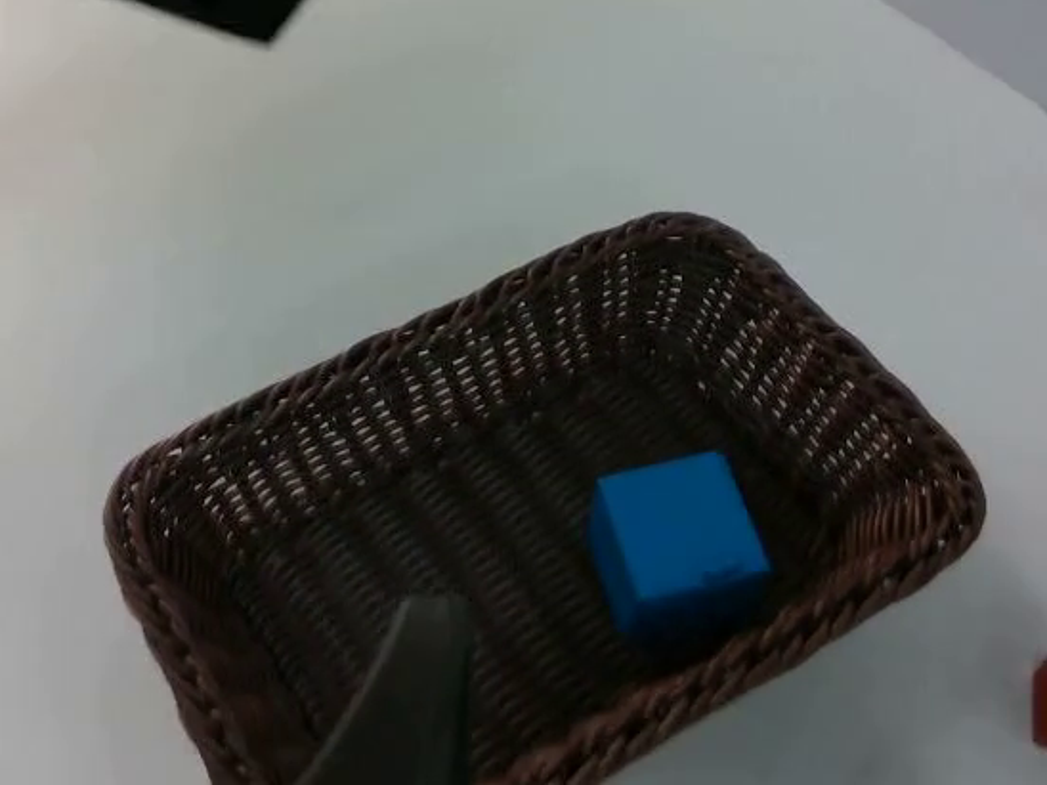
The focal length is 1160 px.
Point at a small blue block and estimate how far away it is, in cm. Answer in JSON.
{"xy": [681, 564], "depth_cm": 42.0}
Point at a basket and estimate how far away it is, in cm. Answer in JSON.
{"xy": [430, 461], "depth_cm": 50.9}
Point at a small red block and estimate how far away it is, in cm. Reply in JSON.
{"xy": [1042, 680], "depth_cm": 45.0}
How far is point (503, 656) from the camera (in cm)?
45.8
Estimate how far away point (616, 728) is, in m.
0.380
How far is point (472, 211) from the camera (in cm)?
60.9
